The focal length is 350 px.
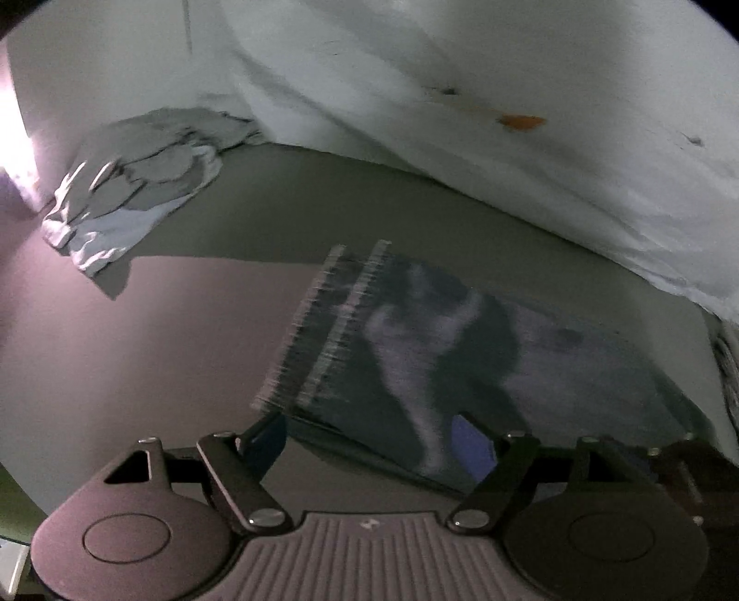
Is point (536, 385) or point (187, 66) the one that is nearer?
point (536, 385)

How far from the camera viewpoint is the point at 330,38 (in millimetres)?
433

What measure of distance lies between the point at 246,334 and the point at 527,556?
0.977 ft

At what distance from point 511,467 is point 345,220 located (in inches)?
15.17

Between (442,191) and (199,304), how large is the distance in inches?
15.86

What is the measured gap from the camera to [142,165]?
34.5 centimetres

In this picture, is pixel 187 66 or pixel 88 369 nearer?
pixel 88 369

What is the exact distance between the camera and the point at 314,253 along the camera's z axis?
0.378 meters

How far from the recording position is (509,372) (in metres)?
0.317

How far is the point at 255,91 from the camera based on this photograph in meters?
0.506

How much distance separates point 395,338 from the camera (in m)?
0.304

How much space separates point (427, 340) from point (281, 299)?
147 mm

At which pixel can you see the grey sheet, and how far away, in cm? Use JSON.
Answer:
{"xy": [161, 347], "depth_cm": 28.1}

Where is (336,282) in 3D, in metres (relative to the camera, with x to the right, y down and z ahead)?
(-0.036, -0.050, 0.343)

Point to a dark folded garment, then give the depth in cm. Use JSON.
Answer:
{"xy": [462, 361], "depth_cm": 30.2}

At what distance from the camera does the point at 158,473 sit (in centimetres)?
7.2

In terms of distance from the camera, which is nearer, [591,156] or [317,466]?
[317,466]

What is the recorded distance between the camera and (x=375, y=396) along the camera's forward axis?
0.279 meters

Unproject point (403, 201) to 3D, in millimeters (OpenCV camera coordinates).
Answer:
(45, -188, 471)
